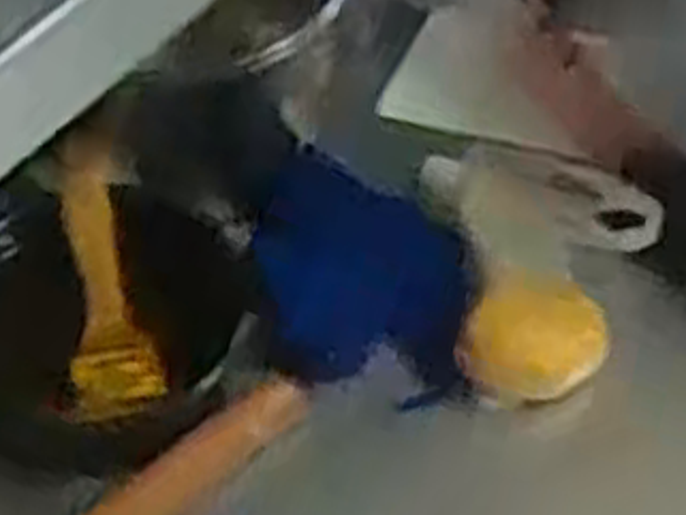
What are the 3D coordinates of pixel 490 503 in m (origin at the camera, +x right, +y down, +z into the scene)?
(0.095, 0.159, 0.965)

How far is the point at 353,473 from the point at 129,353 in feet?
0.966

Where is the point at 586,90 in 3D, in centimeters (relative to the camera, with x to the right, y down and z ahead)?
(12.9, -8.8, 79.9)

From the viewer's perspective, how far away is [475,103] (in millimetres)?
840

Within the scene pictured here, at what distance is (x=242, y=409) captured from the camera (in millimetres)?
714

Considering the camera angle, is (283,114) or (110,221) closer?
(110,221)

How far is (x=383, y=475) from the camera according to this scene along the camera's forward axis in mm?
972

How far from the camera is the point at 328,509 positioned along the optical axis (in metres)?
0.984

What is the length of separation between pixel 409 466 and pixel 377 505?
39 mm

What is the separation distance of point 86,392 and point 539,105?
0.962 ft

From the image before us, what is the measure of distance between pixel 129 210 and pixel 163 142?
8.0cm

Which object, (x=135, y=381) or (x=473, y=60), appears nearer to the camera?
(x=135, y=381)

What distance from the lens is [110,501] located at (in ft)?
2.310

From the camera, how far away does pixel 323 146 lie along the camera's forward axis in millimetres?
806

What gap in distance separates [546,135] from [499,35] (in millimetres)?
63

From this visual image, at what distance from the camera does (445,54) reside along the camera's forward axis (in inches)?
33.26

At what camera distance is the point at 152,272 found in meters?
0.719

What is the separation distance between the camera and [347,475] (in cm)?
97.4

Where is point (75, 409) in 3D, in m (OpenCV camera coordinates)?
(-0.126, 0.072, 0.714)

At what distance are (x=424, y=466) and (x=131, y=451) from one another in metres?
0.289

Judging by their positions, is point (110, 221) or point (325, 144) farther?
point (325, 144)
